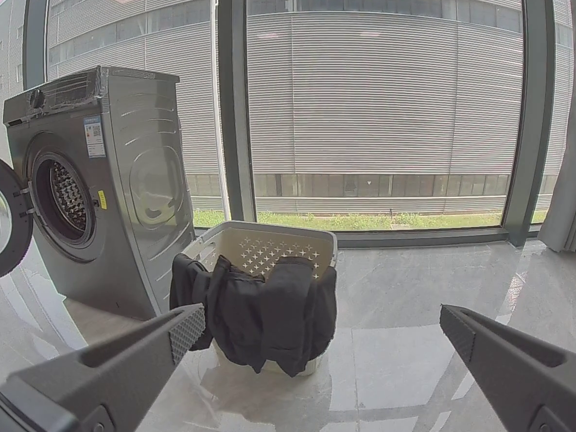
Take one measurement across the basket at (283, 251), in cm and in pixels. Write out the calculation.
Real size ≈ 40.5 cm
Edges: (192, 242), (336, 257)
Apparent size = √((336 − 192)² + (257 − 242)²) = 145 px
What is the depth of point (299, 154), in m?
1.20
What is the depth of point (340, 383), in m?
0.57
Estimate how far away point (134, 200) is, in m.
0.65
